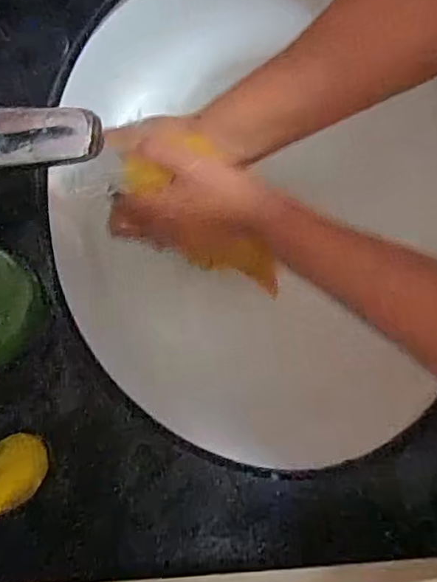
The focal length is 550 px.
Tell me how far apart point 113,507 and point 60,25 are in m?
0.376

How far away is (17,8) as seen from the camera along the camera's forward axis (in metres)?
0.412

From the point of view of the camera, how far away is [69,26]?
17.14 inches

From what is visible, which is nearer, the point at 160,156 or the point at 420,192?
the point at 160,156

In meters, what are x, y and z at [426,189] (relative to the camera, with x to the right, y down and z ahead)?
(0.181, -0.094, 0.498)

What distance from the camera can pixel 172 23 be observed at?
0.529 meters

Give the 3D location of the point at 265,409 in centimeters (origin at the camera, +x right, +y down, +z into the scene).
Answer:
(3.5, 9.0, 49.3)

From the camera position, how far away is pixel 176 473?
405 millimetres

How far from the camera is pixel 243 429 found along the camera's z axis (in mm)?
484

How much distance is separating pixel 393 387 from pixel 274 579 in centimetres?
19.4

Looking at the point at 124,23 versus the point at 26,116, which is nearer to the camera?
the point at 26,116

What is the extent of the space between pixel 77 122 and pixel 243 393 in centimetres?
27.8

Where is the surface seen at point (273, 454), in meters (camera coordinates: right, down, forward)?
(0.039, 0.118, 0.471)

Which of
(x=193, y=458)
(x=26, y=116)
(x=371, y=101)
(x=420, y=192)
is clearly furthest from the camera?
(x=420, y=192)

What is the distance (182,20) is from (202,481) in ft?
1.392

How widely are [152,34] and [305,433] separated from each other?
402 mm

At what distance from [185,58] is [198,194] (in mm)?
247

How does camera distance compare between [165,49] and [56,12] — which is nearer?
[56,12]

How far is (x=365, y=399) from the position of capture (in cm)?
49.2

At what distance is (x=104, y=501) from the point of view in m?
0.389

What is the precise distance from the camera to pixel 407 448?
0.425m

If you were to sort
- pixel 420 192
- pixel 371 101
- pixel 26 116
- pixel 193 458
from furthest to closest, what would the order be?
pixel 420 192 > pixel 193 458 > pixel 371 101 > pixel 26 116

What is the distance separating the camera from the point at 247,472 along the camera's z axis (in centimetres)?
41.4
